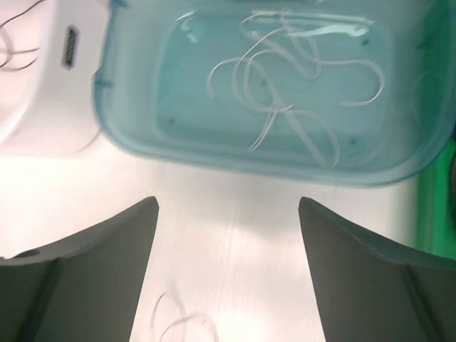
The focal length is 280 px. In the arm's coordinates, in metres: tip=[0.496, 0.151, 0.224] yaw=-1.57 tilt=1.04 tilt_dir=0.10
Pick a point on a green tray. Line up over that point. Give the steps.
Green tray: at (436, 236)
Where the gripper would land: (255, 212)
Gap right in the picture ≈ 0.180 m
Gap up in the picture ≈ -0.025 m
Picture right, in the arm's axes = (cos(yaw), sin(yaw)) = (cos(-1.57), sin(-1.57)) = (0.001, -1.000)
Picture up, in the arm's axes = (-sin(yaw), cos(yaw)) = (1.000, 0.001)
Move = gap right × picture right + gap up × picture up = 0.180 × (0.001, -1.000) + (-0.025) × (1.000, 0.001) = (-0.025, -0.180) m
Goal = tip + move = (0.496, 0.151) + (-0.025, -0.180) = (0.471, -0.029) m
Distance to move = √((-0.025)² + (-0.180)²) = 0.182 m
Lined up before moving (within 0.02 m)? 0.182 ≥ 0.02, so no
